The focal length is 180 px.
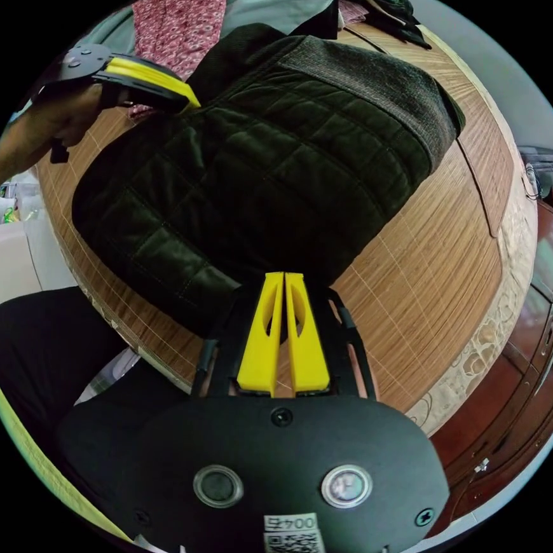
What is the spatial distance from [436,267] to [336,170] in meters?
0.25

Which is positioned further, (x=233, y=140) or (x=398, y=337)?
(x=398, y=337)

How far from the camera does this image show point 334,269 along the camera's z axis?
15.0cm

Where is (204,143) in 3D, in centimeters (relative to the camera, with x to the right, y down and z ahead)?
(-5.8, -10.5, 11.0)

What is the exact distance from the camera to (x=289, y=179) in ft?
0.38

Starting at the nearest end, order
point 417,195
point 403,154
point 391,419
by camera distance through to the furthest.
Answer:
point 391,419 → point 403,154 → point 417,195

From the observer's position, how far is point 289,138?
11.1 cm

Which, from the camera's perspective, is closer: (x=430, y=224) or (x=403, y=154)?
(x=403, y=154)

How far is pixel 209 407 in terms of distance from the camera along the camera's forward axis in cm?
4.5

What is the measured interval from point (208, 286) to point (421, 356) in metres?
0.40

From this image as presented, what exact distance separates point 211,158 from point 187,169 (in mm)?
21

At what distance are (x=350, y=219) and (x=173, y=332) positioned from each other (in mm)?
240

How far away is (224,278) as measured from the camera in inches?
5.38

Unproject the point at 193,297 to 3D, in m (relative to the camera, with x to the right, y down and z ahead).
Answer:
(-0.067, 0.017, 0.133)

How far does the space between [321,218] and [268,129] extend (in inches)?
3.29

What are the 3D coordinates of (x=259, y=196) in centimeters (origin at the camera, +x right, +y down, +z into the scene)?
(-1.3, -5.8, 12.1)

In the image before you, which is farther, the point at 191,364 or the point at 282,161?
the point at 191,364

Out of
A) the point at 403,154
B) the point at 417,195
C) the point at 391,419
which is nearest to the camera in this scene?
the point at 391,419

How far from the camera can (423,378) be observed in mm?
273

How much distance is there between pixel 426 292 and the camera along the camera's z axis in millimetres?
226

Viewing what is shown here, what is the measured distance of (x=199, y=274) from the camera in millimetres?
132

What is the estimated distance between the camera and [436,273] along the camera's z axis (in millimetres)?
221

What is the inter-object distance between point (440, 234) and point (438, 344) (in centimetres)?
23.5
